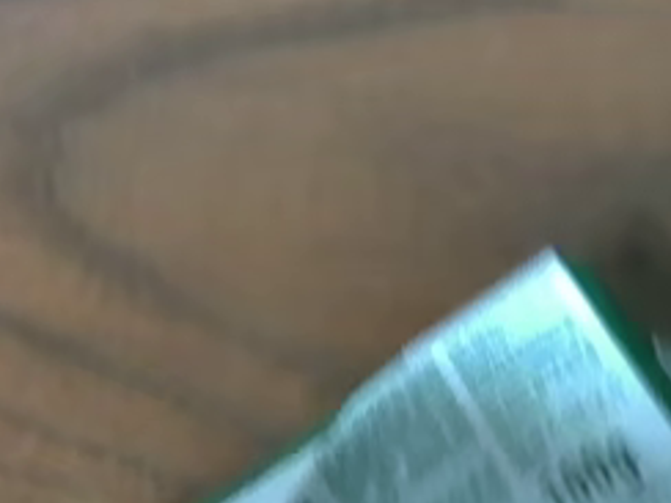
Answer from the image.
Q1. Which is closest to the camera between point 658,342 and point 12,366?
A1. point 658,342

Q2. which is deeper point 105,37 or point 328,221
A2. point 105,37

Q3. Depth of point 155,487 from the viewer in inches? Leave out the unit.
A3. 5.8

